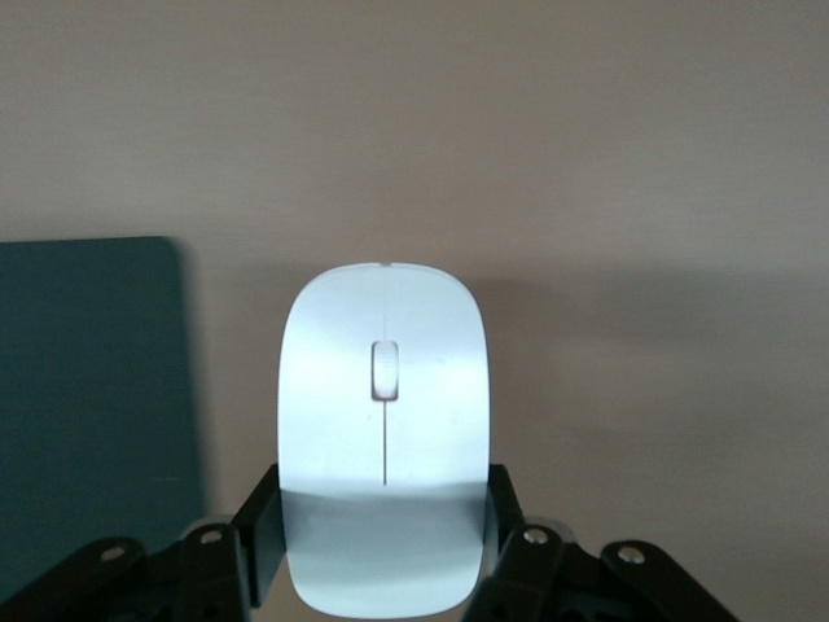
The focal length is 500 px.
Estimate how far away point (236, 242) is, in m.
0.208
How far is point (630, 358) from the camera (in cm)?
21.2
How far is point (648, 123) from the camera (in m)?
0.199
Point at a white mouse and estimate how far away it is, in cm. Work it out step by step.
Position in the image: (384, 376)
Edge pixels: (279, 440), (487, 440)
Size in pixels = 487 − 279 = 208 px
True size ≈ 5.4 cm
Depth = focal length × true size / size in pixels = 500 × 5.4 / 208 = 13.0 cm
